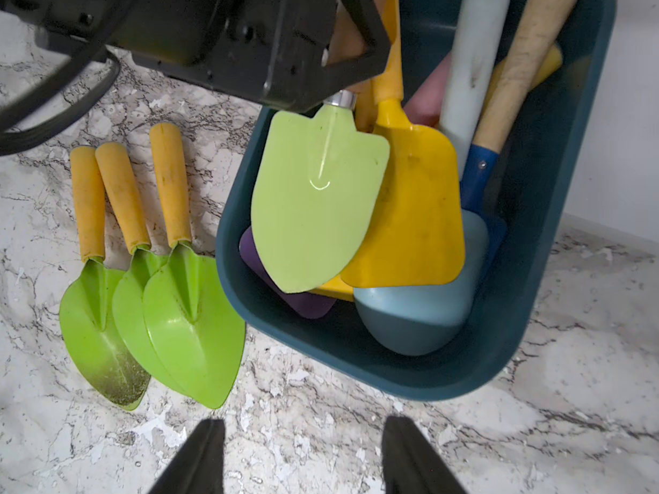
Say how far the tool tip is from the shovel at (96, 345). Report lengths in mm.
Answer: It measures 232 millimeters.
Is the robot's tool lined up with the purple blade at (311, 305), allowing 30 millimeters of error? True or false?
Answer: false
Would the gripper still be short of the purple blade at (311, 305) after advancing 60 millimeters in the direction it points? True or false?
Answer: true
